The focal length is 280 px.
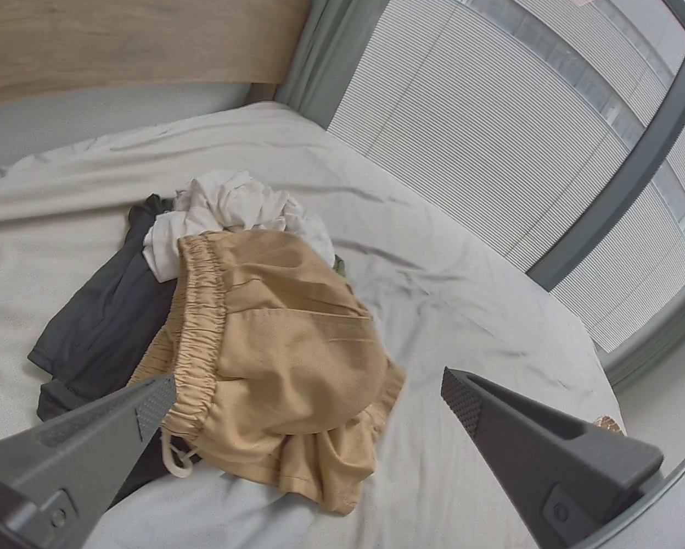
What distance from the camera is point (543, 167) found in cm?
114.4

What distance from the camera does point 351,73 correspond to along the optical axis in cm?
98.9

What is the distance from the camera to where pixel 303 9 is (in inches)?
31.28

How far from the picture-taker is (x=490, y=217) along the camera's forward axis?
1.322m

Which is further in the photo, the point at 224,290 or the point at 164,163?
the point at 164,163

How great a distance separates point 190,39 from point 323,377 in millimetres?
737

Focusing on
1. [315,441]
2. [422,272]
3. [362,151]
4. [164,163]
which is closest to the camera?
[315,441]

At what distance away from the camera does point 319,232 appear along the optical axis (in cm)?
48.2

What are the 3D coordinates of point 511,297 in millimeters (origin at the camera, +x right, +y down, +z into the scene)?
(595, 90, 945)

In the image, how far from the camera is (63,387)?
0.161 m

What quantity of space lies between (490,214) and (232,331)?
4.680 ft

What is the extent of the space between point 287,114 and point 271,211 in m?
0.778

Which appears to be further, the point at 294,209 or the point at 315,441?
the point at 294,209

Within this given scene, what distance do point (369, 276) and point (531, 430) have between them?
0.505 metres

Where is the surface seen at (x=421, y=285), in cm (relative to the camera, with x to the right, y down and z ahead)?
(17.8, 2.6, 64.1)

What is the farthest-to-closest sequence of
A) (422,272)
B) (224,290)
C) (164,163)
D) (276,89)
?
(276,89)
(422,272)
(164,163)
(224,290)

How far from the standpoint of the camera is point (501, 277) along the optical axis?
102.8 cm

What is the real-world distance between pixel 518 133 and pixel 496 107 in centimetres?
15.7

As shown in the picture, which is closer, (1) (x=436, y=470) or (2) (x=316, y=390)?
(2) (x=316, y=390)

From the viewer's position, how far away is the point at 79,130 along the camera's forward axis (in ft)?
1.153

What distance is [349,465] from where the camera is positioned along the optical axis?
24.4 centimetres

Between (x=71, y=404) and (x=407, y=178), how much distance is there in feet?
4.509

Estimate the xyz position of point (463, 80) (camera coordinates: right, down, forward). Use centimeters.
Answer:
(54.9, -80.5, 101.7)
